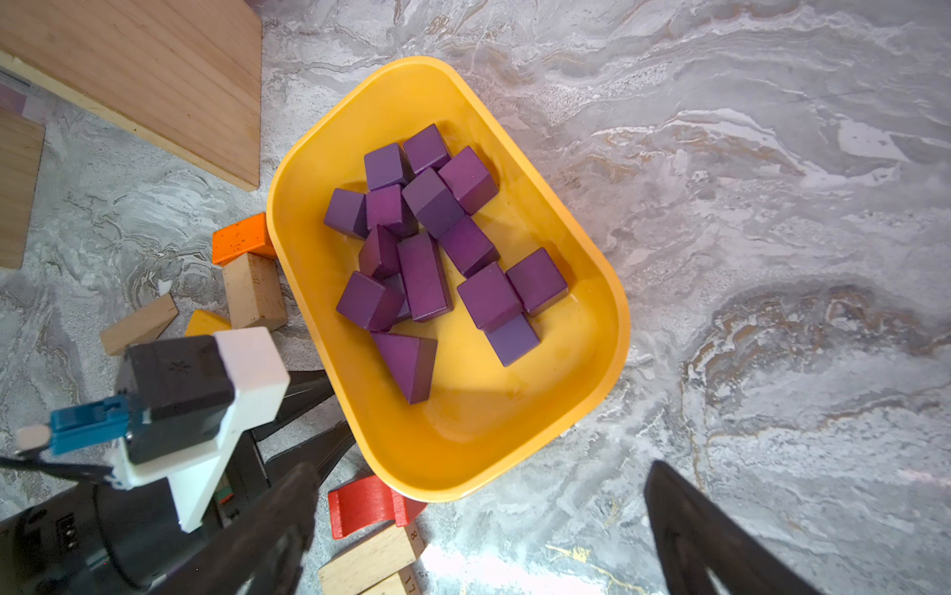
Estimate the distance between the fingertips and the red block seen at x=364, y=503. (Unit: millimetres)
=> 180 millimeters.
